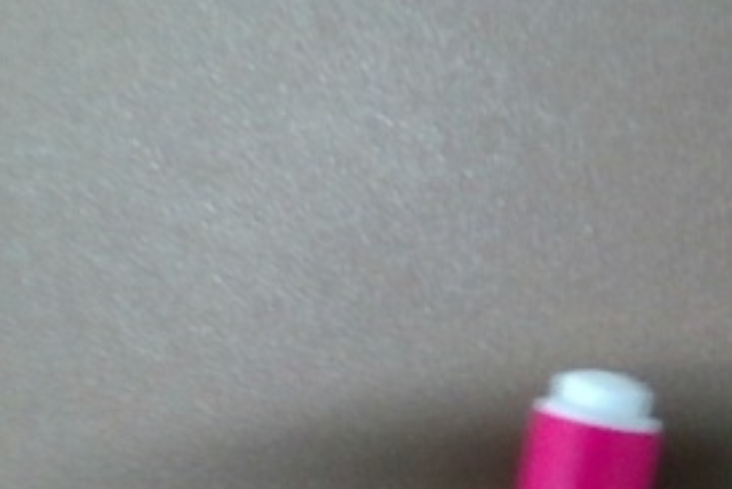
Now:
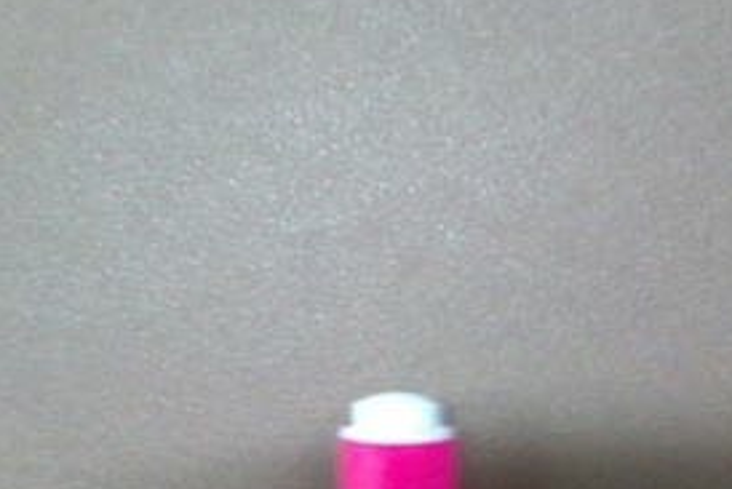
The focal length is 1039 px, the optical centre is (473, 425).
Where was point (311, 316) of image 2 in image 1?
[44, 117]
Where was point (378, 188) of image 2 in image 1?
out of view
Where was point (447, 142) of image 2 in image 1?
out of view
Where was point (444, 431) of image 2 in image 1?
moved
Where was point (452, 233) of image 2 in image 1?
[187, 14]
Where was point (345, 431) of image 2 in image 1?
moved
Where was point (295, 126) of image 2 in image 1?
out of view
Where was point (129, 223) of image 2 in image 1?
out of view
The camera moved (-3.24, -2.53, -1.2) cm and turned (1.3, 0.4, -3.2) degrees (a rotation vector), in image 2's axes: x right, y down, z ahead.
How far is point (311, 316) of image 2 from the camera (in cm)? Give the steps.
In image 1: (44, 117)
Lens distortion: small
With the camera's turn undone = (44, 117) rotated by (-1.3, -0.4, 3.2) degrees = (56, 118)
Parallax in x = 56 - 311 = -255 px
Pixels from centre = 56 - 473 = -417 px
Depth = (focal length * move right - pixels from centre * move ahead) / parallax = (1039 * (-3.24) - (-417) * (-1.2)) / (-255) = (-3366.36 - 500.4) / (-255) = -3866.76 / (-255) = 15.2 cm
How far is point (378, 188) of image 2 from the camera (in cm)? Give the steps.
In image 1: out of view, so can't triangulate
Estimated depth ≈ 14.8 cm
